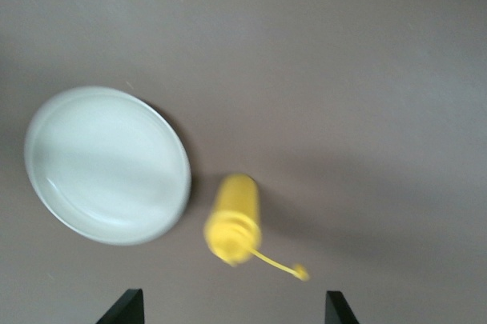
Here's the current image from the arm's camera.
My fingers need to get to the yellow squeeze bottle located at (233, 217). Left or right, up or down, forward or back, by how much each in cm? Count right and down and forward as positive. [-1.2, -1.2, 14.5]
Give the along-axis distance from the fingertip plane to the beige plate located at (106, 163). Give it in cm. 24.2
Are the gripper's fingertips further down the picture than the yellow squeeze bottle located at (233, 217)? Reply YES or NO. YES
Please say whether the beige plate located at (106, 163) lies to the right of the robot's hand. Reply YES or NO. NO
